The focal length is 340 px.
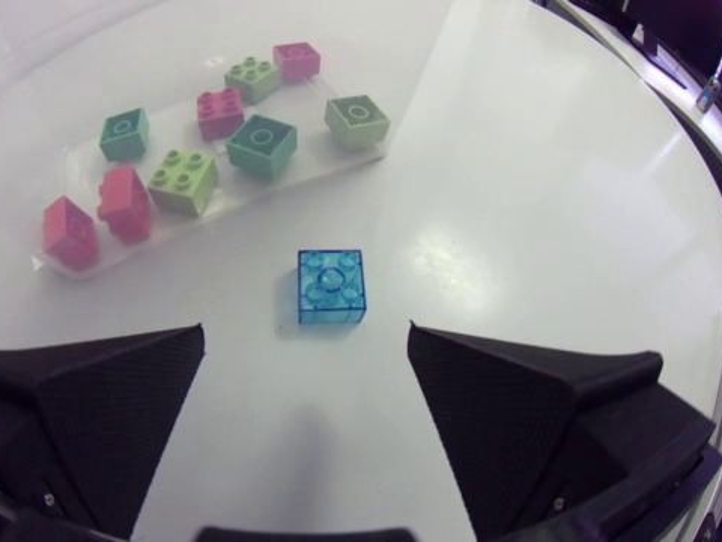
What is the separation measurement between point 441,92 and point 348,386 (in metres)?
0.25

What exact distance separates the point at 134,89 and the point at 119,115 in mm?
12

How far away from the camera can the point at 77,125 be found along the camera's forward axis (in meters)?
0.08

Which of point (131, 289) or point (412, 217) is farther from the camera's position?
point (412, 217)

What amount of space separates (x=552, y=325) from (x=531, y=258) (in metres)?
0.05

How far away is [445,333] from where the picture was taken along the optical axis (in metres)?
0.09

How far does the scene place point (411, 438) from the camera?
0.490 feet

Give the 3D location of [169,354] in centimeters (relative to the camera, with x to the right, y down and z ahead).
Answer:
(-5.0, 2.3, 7.8)

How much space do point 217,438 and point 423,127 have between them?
245 mm

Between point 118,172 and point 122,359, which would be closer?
point 122,359

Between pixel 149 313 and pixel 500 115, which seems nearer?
pixel 149 313

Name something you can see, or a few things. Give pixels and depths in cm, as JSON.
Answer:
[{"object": "translucent blue brick", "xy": [331, 286], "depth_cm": 15.7}]

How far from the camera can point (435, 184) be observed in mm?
218

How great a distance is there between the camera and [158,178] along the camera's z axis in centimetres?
12.8

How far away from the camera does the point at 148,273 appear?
6.38 inches

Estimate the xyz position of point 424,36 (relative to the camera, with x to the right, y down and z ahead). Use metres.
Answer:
(0.038, -0.117, 0.142)

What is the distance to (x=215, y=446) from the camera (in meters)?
0.13

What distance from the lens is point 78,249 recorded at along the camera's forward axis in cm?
13.0
